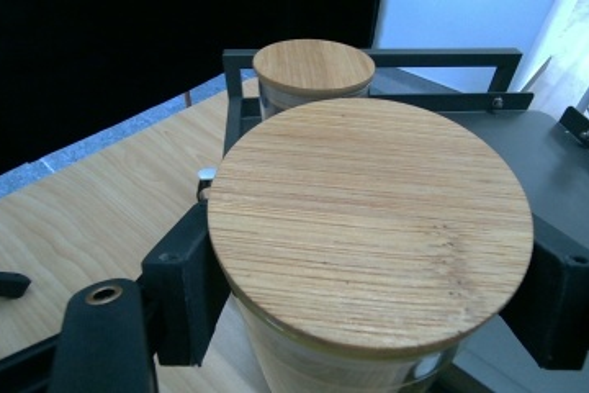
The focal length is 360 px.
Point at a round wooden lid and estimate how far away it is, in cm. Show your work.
Position in the image: (368, 221)
Edge pixels: (213, 182), (524, 271)
Span in pixels = √((524 − 213)² + (271 − 182)²) = 323 px
Physical span ≈ 5.5 cm
Depth = focal length × physical span / span in pixels = 360 × 5.5 / 323 = 6.1 cm
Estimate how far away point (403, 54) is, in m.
0.29
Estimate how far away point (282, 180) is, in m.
0.07
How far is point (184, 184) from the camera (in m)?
0.42
